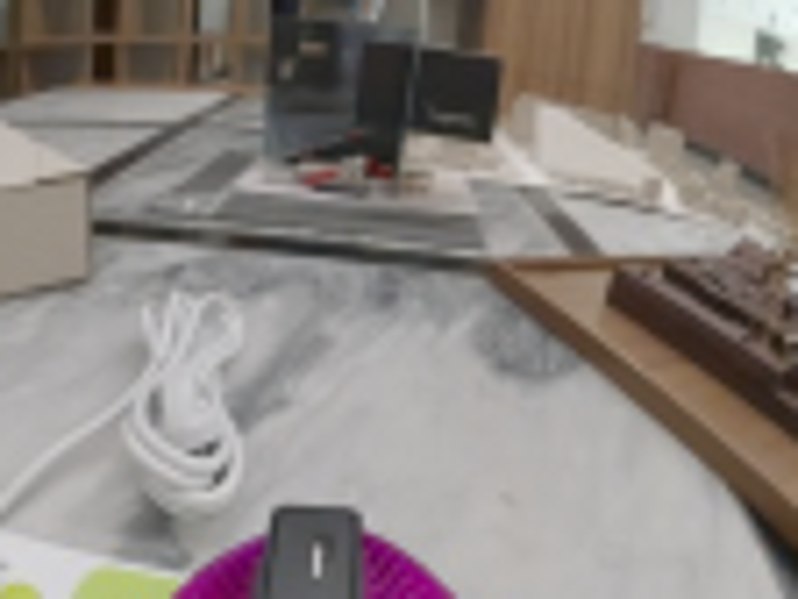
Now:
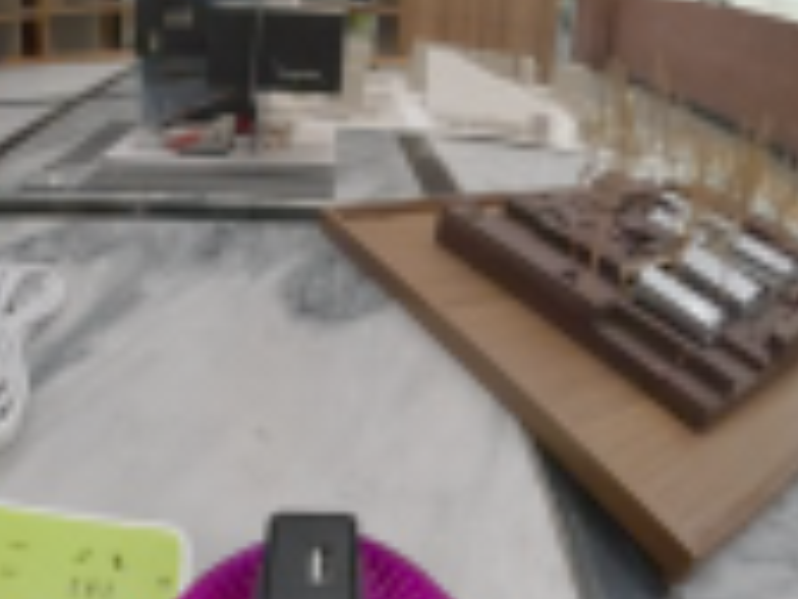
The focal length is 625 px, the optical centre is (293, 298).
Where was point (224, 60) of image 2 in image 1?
[375, 96]
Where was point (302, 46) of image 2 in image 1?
[458, 88]
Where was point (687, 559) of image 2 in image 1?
out of view
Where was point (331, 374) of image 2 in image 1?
[553, 436]
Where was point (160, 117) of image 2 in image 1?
[284, 152]
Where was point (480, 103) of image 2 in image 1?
[591, 162]
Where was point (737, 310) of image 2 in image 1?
out of view
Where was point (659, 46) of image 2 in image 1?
[718, 111]
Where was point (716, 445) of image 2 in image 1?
out of view
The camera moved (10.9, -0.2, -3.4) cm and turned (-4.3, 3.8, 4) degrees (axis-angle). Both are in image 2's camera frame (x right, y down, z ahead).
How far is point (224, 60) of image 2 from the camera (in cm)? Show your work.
In image 1: (375, 96)
Lens distortion: too large to triangulate
Depth ≈ 67.2 cm
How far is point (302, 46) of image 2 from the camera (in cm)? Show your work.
In image 1: (458, 88)
Lens distortion: too large to triangulate
Depth ≈ 65.6 cm
